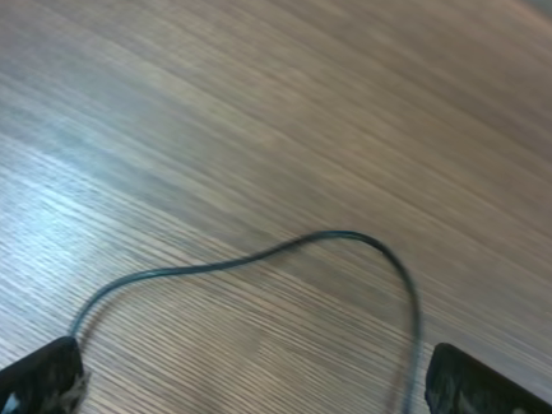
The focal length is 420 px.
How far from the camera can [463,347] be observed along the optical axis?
0.239 meters

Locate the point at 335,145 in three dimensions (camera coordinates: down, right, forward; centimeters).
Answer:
(-3.6, 3.5, 24.9)

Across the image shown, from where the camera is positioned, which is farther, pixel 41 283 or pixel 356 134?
pixel 356 134

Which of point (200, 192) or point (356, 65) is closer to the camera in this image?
point (200, 192)

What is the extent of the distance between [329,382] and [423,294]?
7.5 centimetres

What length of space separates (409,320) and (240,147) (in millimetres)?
138

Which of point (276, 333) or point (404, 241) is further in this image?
point (404, 241)

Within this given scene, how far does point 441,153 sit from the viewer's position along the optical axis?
26.3 cm

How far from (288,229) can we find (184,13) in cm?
14.3

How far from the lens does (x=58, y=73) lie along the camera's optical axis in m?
0.222

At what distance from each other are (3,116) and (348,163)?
191mm

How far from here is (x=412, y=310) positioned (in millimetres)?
237

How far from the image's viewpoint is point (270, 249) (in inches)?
8.93

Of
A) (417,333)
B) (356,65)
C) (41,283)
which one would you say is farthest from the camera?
(356,65)

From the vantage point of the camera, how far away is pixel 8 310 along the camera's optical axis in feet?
0.631

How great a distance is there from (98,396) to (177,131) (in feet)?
0.465

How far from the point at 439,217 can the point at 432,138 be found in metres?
0.051

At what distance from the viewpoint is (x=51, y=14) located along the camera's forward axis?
228 mm

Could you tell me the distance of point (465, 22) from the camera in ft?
0.951

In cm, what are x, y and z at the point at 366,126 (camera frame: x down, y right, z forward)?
(-4.9, 5.5, 25.6)

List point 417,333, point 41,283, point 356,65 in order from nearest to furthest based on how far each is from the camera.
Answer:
point 41,283 < point 417,333 < point 356,65

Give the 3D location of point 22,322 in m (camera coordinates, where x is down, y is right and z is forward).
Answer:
(0.056, -0.123, 0.193)

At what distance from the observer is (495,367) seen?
24.0 cm
